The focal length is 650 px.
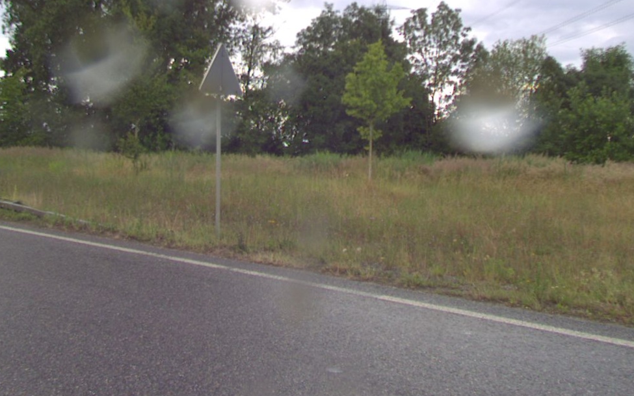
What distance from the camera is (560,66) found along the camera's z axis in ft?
130

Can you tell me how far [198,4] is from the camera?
46897 millimetres

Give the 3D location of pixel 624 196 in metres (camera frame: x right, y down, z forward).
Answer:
(8.80, -0.10, 19.78)

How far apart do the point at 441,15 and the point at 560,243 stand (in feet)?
97.4

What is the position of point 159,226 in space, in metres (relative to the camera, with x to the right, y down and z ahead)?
(-2.70, 0.48, 10.99)

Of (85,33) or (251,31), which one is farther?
(251,31)

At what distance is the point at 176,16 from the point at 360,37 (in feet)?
41.6

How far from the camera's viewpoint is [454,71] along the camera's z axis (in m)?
37.9

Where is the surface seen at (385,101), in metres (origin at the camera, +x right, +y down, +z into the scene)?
(2.00, -2.78, 19.16)

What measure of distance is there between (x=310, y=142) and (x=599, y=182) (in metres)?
20.6

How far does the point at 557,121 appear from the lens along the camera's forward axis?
109 ft

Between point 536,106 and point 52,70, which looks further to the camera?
point 52,70

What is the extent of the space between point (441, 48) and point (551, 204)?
22.2 metres

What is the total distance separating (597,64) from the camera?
4191cm

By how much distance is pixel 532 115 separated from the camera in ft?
129

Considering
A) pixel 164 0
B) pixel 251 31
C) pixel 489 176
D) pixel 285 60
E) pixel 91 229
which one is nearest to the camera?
pixel 91 229

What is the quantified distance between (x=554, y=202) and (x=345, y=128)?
23.2 m

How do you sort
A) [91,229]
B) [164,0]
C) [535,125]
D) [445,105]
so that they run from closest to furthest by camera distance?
[91,229] < [535,125] < [445,105] < [164,0]

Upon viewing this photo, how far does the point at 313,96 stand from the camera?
3845cm

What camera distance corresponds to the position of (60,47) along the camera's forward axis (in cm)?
5094

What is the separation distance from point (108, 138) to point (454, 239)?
36.3 metres

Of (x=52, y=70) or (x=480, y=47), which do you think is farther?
(x=52, y=70)

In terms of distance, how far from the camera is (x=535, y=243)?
36.5ft
